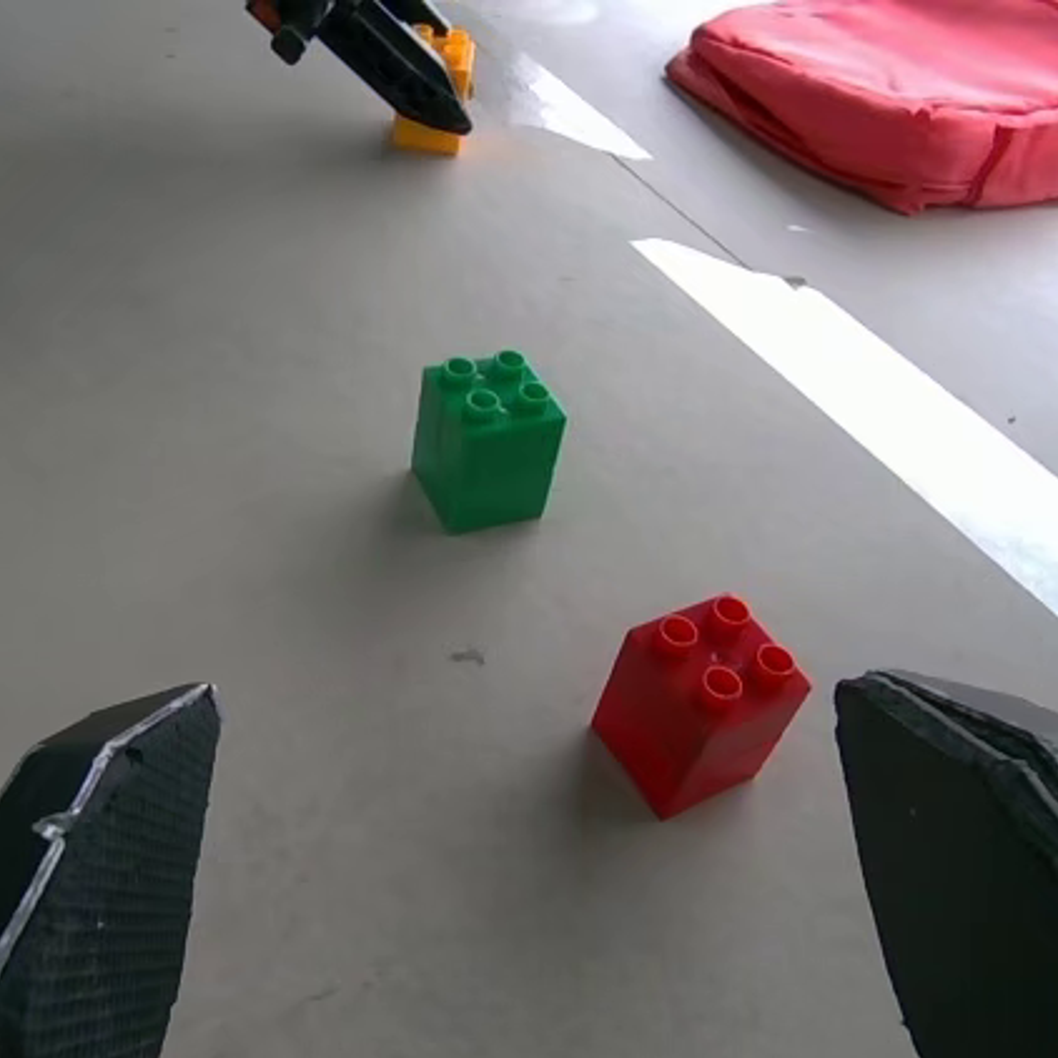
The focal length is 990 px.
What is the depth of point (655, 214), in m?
0.432
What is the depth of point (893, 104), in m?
0.451
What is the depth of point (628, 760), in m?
0.232
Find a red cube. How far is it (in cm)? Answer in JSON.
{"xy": [703, 695], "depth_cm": 20.2}
